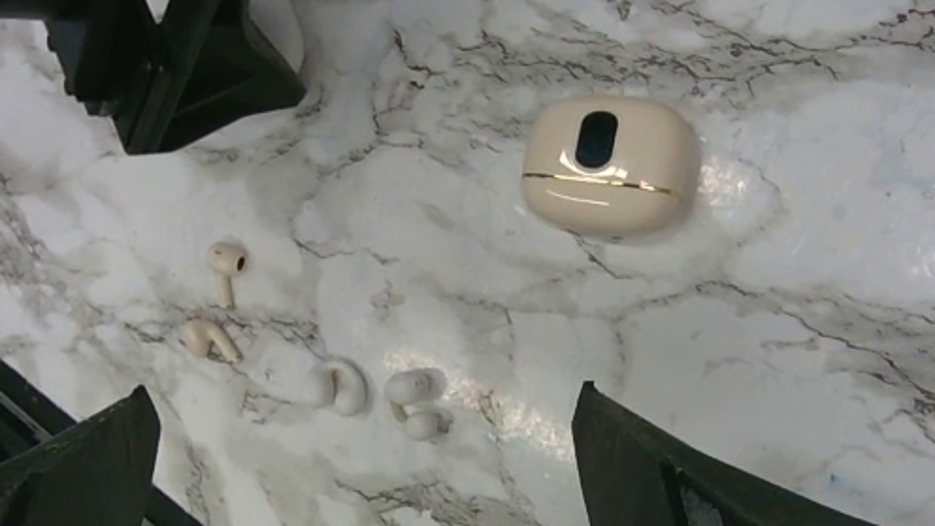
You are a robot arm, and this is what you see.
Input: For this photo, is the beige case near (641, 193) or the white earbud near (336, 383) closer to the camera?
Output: The beige case is closer.
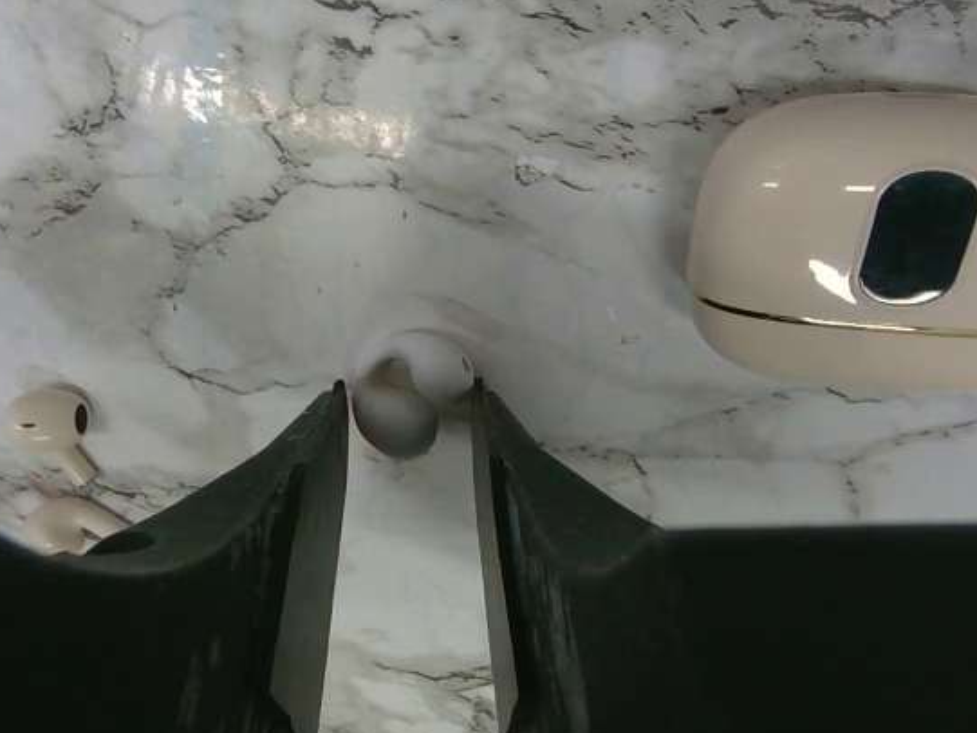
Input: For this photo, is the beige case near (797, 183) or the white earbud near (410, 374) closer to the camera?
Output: The beige case is closer.
